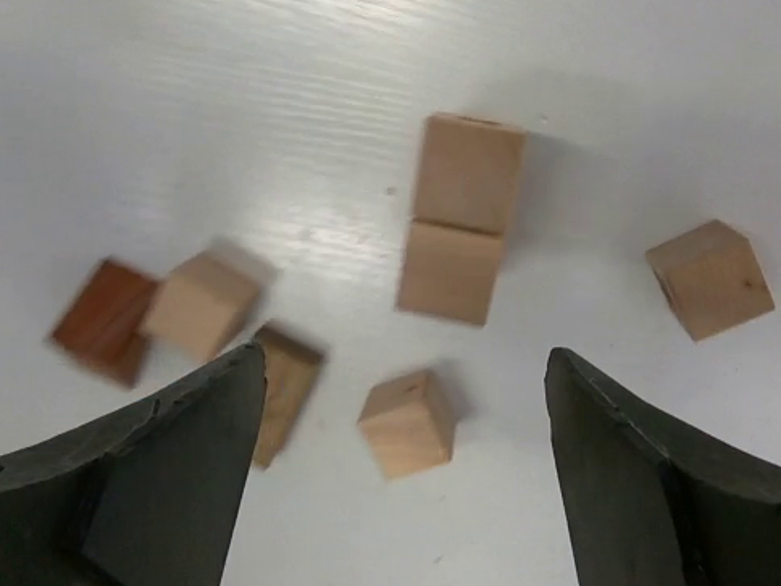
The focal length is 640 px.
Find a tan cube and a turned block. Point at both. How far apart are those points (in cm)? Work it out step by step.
Tan cube: at (204, 302), depth: about 24.3 cm
Turned block: at (709, 270), depth: about 21.7 cm
Difference across the image: about 18.3 cm
Depth difference = 24.3 - 21.7 = 2.6 cm
Straight-line distance = sqrt(difference across the image^2 + depth difference^2) = sqrt(18.3^2 + 2.6^2) = 18.5 cm
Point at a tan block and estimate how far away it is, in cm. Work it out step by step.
Position in the image: (471, 157)
Edges: (458, 226), (478, 120)
Apparent size = sqrt((478 - 458)^2 + (226 - 120)^2) = 108 px
Real size: about 3.2 cm
Distance = focal length * real size / apparent size = 640 * 3.2 / 108 = 19.0 cm
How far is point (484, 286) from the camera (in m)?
0.20
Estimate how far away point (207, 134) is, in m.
0.25
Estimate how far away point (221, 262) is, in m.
0.27
